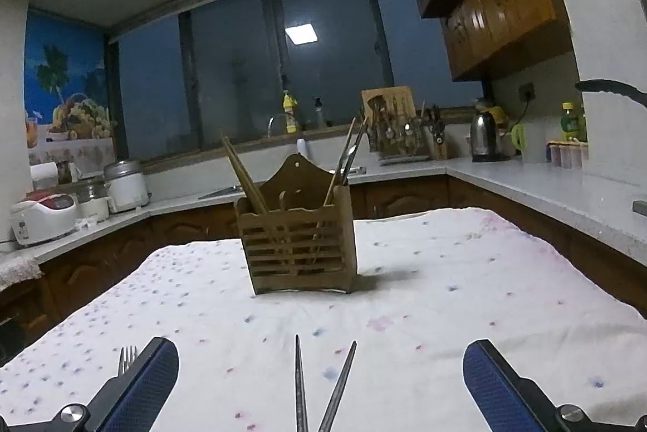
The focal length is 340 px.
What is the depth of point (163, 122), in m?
2.202
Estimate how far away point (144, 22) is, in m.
1.968
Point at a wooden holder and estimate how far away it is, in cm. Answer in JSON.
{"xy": [300, 244], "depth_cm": 45.0}
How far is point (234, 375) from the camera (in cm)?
29.6
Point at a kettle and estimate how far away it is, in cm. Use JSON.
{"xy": [483, 134], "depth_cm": 134.6}
